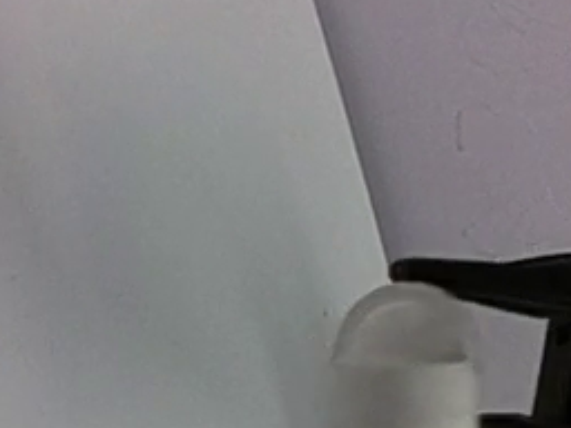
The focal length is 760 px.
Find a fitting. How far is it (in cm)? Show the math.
Location: (409, 400)
Opposite edges: (327, 396), (478, 392)
Size in the image = sqrt((478 - 327)**2 + (396 - 392)**2) = 151 px
Physical size ~ 3.5 cm
Distance from the camera = focal length * physical size / size in the image = 760 * 3.5 / 151 = 17.6 cm
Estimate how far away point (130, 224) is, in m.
0.506
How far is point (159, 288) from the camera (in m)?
0.515
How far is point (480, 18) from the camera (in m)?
0.777
